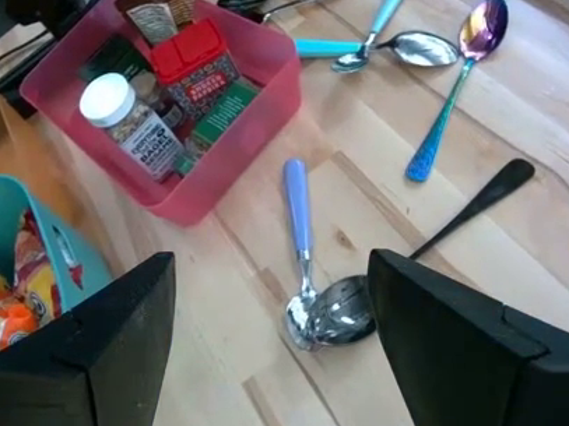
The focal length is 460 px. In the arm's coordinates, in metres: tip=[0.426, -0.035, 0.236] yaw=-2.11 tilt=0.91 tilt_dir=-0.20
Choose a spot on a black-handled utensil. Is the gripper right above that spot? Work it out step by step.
Black-handled utensil: at (480, 201)
Spot straight below the gripper: (394, 379)
Offset right in the picture ≈ 0.079 m
Offset up in the picture ≈ 0.119 m
Picture right, in the arm's axes = (cos(yaw), sin(yaw)) = (cos(-2.11), sin(-2.11)) = (-0.513, -0.858)
Picture up, in the arm's axes = (-sin(yaw), cos(yaw)) = (0.858, -0.513)
Move = offset right * picture right + offset up * picture up = 0.079 * (-0.513, -0.858) + 0.119 * (0.858, -0.513) = (0.062, -0.129) m
New position = tip + move = (0.426, -0.035) + (0.062, -0.129) = (0.488, -0.164) m
Distance to move = sqrt(0.062^2 + (-0.129)^2) = 0.143 m
Lined up (within 0.02 m)? 0.143 >= 0.02, so no
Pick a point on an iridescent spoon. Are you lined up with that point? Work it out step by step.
Iridescent spoon: at (487, 20)
Spot straight below the gripper: (394, 379)
Offset right in the picture ≈ 0.118 m
Offset up in the picture ≈ 0.274 m
Picture right, in the arm's axes = (cos(yaw), sin(yaw)) = (cos(-2.11), sin(-2.11)) = (-0.513, -0.858)
Picture up, in the arm's axes = (-sin(yaw), cos(yaw)) = (0.858, -0.513)
Move = offset right * picture right + offset up * picture up = 0.118 * (-0.513, -0.858) + 0.274 * (0.858, -0.513) = (0.175, -0.242) m
New position = tip + move = (0.426, -0.035) + (0.175, -0.242) = (0.601, -0.277) m
Distance to move = sqrt(0.175^2 + (-0.242)^2) = 0.299 m
Lined up (within 0.02 m)? 0.299 >= 0.02, so no
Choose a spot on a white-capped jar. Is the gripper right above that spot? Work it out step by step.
White-capped jar: at (108, 97)
Spot straight below the gripper: (394, 379)
Offset right in the picture ≈ -0.172 m
Offset up in the picture ≈ 0.204 m
Picture right, in the arm's axes = (cos(yaw), sin(yaw)) = (cos(-2.11), sin(-2.11)) = (-0.513, -0.858)
Picture up, in the arm's axes = (-sin(yaw), cos(yaw)) = (0.858, -0.513)
Move = offset right * picture right + offset up * picture up = -0.172 * (-0.513, -0.858) + 0.204 * (0.858, -0.513) = (0.263, 0.043) m
New position = tip + move = (0.426, -0.035) + (0.263, 0.043) = (0.689, 0.008) m
Distance to move = sqrt(0.263^2 + 0.043^2) = 0.266 m
Lined up (within 0.02 m)? 0.266 >= 0.02, so no
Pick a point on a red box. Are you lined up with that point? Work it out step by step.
Red box: at (192, 63)
Spot straight below the gripper: (394, 379)
Offset right in the picture ≈ -0.115 m
Offset up in the picture ≈ 0.242 m
Picture right, in the arm's axes = (cos(yaw), sin(yaw)) = (cos(-2.11), sin(-2.11)) = (-0.513, -0.858)
Picture up, in the arm's axes = (-sin(yaw), cos(yaw)) = (0.858, -0.513)
Move = offset right * picture right + offset up * picture up = -0.115 * (-0.513, -0.858) + 0.242 * (0.858, -0.513) = (0.267, -0.025) m
New position = tip + move = (0.426, -0.035) + (0.267, -0.025) = (0.693, -0.060) m
Distance to move = sqrt(0.267^2 + (-0.025)^2) = 0.268 m
Lined up (within 0.02 m)? 0.268 >= 0.02, so no
